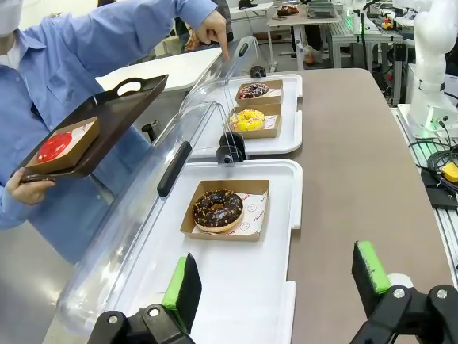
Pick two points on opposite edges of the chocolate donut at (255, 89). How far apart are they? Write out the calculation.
Real size ≈ 8.3 cm
Opposite edges: (241, 90), (268, 90)
Apparent size = 268 - 241 = 27 px
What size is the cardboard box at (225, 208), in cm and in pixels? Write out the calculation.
Real size ≈ 14.3 cm
Opposite edges: (187, 208), (265, 210)
Apparent size = √((265 - 187)² + (210 - 208)²) = 78 px
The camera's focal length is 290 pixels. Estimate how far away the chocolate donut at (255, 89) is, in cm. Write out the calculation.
Depth = focal length × real size / apparent size = 290 × 8.3 / 27 = 89.1 cm
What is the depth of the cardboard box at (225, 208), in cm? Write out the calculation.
Depth = focal length × real size / apparent size = 290 × 14.3 / 78 = 53.2 cm
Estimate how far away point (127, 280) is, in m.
0.437
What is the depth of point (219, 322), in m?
0.366
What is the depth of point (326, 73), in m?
0.989
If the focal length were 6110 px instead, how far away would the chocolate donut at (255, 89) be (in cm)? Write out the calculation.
Depth = focal length × real size / apparent size = 6110 × 8.3 / 27 = 1878.3 cm
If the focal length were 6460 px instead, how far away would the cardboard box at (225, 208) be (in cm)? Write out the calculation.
Depth = focal length × real size / apparent size = 6460 × 14.3 / 78 = 1184.3 cm
